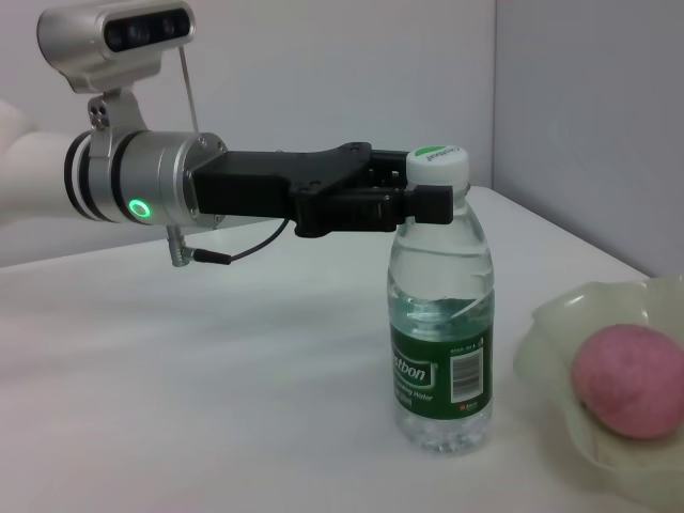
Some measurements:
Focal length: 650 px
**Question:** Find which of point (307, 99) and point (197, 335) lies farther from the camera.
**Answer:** Point (307, 99) is more distant.

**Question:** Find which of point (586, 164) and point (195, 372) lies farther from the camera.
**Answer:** Point (586, 164) is more distant.

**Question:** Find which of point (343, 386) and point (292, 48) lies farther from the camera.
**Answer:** Point (292, 48) is more distant.

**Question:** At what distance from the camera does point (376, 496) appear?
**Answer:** Maybe 0.358 m.

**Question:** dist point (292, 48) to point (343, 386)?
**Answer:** The distance is about 0.418 m.

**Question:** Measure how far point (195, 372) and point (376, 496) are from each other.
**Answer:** The distance is about 0.185 m.

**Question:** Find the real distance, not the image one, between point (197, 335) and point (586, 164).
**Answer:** Roughly 0.409 m.

